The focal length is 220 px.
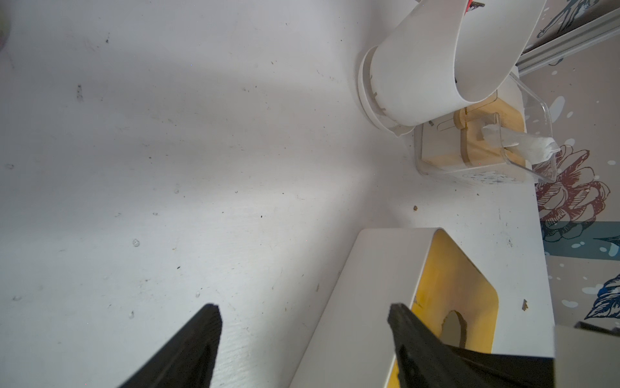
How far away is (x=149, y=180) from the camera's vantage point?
17.4 cm

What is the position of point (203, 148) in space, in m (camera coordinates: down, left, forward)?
(-0.034, 0.092, 0.195)

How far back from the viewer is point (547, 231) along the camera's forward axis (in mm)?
600

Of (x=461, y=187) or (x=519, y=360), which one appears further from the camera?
(x=461, y=187)

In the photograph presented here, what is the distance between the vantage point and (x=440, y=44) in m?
0.194

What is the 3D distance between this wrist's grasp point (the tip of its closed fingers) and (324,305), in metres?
0.156

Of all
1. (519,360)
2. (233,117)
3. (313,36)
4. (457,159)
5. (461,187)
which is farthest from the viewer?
(461,187)

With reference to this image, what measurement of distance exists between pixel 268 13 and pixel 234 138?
14.4 cm

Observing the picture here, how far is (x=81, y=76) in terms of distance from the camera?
16.1 centimetres

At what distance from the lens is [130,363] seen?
15.6 cm

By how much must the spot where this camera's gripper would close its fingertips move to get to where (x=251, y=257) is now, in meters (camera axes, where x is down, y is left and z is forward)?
(0.009, 0.052, 0.109)

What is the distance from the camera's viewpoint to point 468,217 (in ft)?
1.298

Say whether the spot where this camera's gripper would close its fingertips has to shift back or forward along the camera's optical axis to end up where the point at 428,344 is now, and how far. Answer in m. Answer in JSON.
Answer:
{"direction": "back", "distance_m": 0.025}

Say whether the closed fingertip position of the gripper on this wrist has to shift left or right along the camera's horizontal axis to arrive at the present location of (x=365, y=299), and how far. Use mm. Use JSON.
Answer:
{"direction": "right", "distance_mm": 55}

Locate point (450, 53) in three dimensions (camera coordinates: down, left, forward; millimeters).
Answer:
(-111, -127, 191)

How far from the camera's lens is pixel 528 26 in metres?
0.220

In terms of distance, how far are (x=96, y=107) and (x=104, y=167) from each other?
0.043 metres

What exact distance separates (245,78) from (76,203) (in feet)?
0.548

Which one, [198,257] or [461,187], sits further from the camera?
[461,187]

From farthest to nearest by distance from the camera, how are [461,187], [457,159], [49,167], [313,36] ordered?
[461,187] → [457,159] → [313,36] → [49,167]

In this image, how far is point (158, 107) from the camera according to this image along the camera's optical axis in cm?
18.2

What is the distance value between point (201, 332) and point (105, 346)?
13.7 cm

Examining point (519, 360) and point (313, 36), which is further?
point (313, 36)

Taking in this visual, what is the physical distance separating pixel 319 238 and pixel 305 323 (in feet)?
0.267

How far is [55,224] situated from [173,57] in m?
0.148

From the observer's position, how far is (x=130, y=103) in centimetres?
17.3

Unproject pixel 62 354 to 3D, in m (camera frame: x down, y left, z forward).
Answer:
(0.100, 0.158, 0.141)
